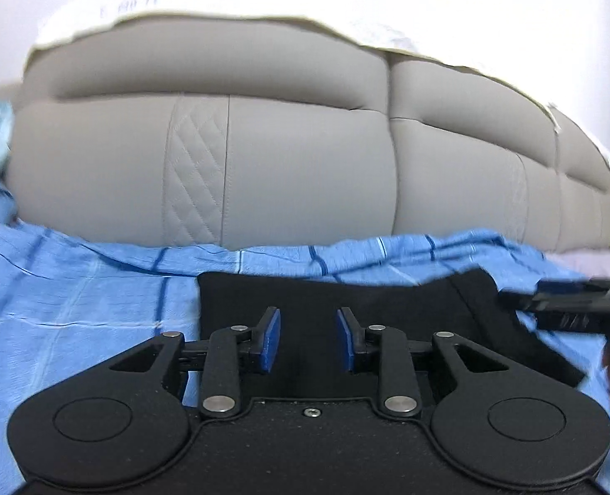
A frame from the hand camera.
- What is the distance between the camera and the point at [483, 191]?
1: 38.0 centimetres
2: 54.2 centimetres
- 2
- What is the distance between the camera and the blue checked sheet at [85, 293]?
1: 26.2 centimetres
2: 16.7 centimetres
- 1
- What is the distance between the camera and the grey padded sofa backrest at [305, 177]?
1: 10.2 centimetres
2: 42.9 centimetres
3: 5.0 centimetres
4: 21.0 centimetres
- 2
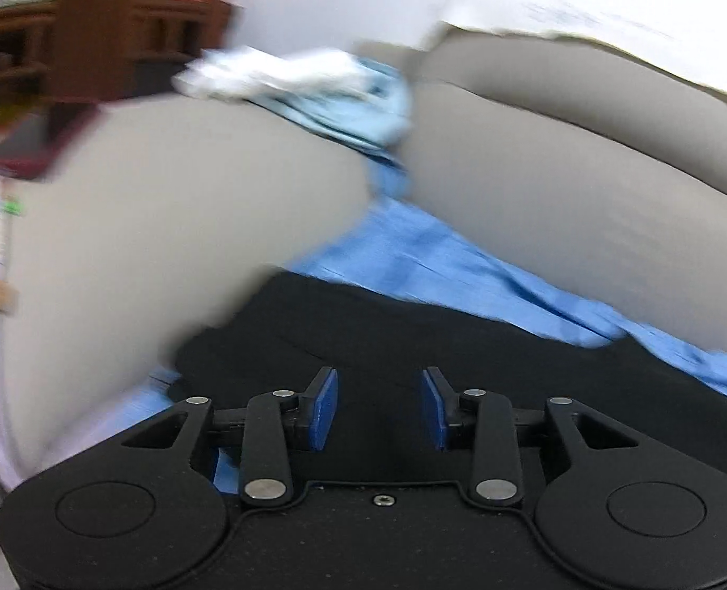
- What is the distance between the camera and the beige sofa at [570, 185]?
1: 43.4 centimetres
2: 75.5 centimetres
- 1
- What is the distance between the camera and the black pants at [491, 370]?
1: 13.6 centimetres
2: 28.6 centimetres
3: 60.2 centimetres
4: 6.5 centimetres
- 2
- What is the distance between the camera and the blue checked sheet at [438, 259]?
1: 32.6 centimetres
2: 47.6 centimetres
3: 22.3 centimetres
- 2
